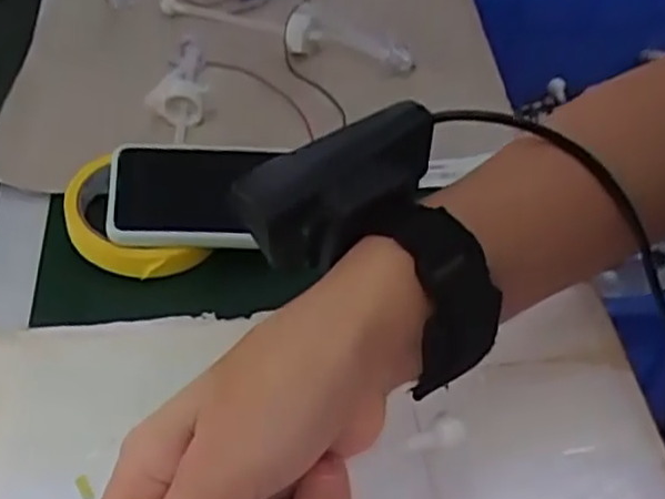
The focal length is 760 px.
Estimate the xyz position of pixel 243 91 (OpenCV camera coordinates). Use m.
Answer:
(-0.069, -0.115, 0.595)

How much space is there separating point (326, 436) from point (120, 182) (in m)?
0.274

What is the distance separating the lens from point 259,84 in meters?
0.607

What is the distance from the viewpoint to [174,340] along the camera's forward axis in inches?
15.91

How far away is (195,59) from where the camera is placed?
61.6cm

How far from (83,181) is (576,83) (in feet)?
1.489

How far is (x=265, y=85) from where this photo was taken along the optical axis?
608 millimetres

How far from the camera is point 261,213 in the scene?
265mm

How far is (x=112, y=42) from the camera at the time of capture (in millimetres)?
704

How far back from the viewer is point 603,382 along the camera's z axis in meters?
0.387

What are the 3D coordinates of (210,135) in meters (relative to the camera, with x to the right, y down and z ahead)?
(-0.088, -0.078, 0.556)

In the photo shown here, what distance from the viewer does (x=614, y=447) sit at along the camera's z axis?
36.0 centimetres

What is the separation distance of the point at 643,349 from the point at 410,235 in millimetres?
289

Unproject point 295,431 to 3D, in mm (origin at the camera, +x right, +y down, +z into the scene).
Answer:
(-11, 54, 219)

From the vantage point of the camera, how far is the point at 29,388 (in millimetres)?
382
